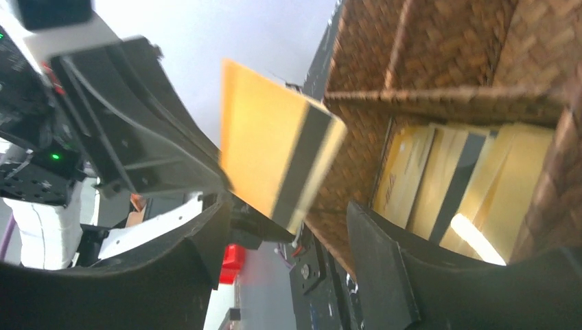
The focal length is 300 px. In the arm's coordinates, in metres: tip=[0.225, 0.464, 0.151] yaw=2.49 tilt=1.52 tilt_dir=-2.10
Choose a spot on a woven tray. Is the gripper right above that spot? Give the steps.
Woven tray: at (467, 61)
Going straight down, the gripper lands at: (293, 206)
Offset right in the picture: about 0.060 m
Offset up in the picture: about 0.085 m
Picture right, in the arm's axes = (cos(yaw), sin(yaw)) = (cos(2.49), sin(2.49)) = (-0.795, 0.606)
Picture up, in the arm's axes = (-sin(yaw), cos(yaw)) = (-0.606, -0.795)
Move = offset right * picture right + offset up * picture up = 0.060 * (-0.795, 0.606) + 0.085 * (-0.606, -0.795) = (-0.099, -0.031) m
New position = tip + move = (0.225, 0.464) + (-0.099, -0.031) = (0.126, 0.433) m
Distance to move = sqrt((-0.099)^2 + (-0.031)^2) = 0.104 m
Lined up (within 0.02 m)? 0.104 >= 0.02, so no
